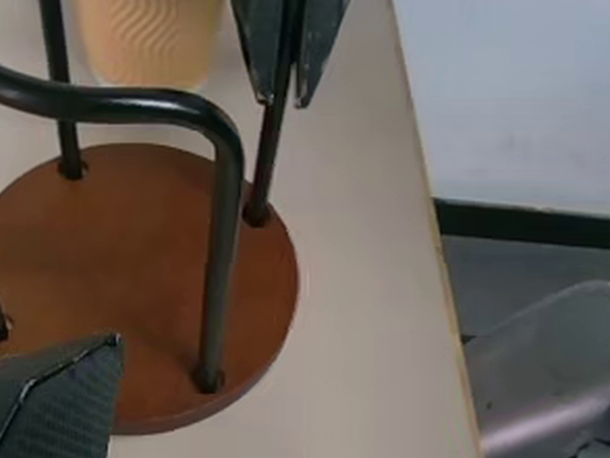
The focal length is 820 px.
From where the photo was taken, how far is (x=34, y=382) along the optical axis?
0.247ft

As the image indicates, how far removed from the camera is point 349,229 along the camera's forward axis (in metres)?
0.33

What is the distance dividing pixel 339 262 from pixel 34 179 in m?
0.12

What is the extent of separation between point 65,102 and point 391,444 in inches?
6.69

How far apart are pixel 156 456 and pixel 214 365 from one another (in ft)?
0.12

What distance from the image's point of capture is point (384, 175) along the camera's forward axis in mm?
357

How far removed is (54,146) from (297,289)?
11.9 centimetres

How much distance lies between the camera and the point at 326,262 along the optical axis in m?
0.32

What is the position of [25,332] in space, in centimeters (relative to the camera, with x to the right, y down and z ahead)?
(-9.1, 3.4, 26.4)

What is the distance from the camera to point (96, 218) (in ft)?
0.97

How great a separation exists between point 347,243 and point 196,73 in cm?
10.2

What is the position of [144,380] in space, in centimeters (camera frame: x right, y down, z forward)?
(-5.2, 5.0, 26.2)

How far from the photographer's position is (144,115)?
16.6 centimetres

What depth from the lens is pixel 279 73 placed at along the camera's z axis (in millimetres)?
206

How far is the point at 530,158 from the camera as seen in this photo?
1.10 meters

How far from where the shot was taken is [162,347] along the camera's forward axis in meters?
0.27

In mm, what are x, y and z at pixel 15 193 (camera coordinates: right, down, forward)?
(-104, -12, 298)
